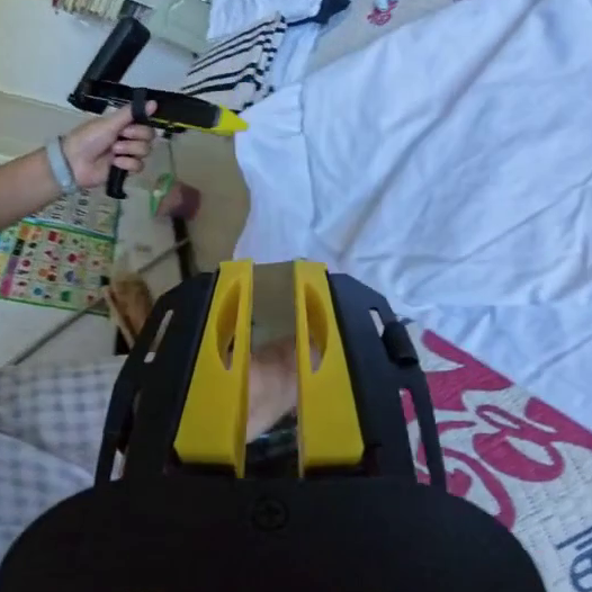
<question>Relative to the camera, is the spot at pixel (89, 240) nearer than the spot at pixel (323, 432)?</question>
<answer>no</answer>
<question>Along the viewing direction, how far away is the spot at pixel (17, 268)? A rough figure will do.</question>
<answer>97 cm</answer>
<question>What is the Euclidean distance between the spot at pixel (89, 240) and the spot at pixel (134, 245)? A rough figure will do.</question>
<answer>23 cm</answer>
<question>Please report the distance between the lens and the spot at pixel (416, 229). A rough figure will do.</question>
<answer>22 cm</answer>
<question>Calculate the distance from the spot at pixel (348, 120) to the spot at pixel (323, 432). A rough figure will do.</question>
<answer>30 cm</answer>
<question>The spot at pixel (134, 245) closer than 60 cm to the lens?</question>
<answer>no</answer>
<question>Tell me the distance from the viewpoint to the spot at pixel (342, 164). A rough figure will do.</question>
<answer>28 cm</answer>
<question>Could you estimate how far the spot at pixel (348, 120) is from the camera? A rough figure will do.</question>
<answer>28 cm</answer>
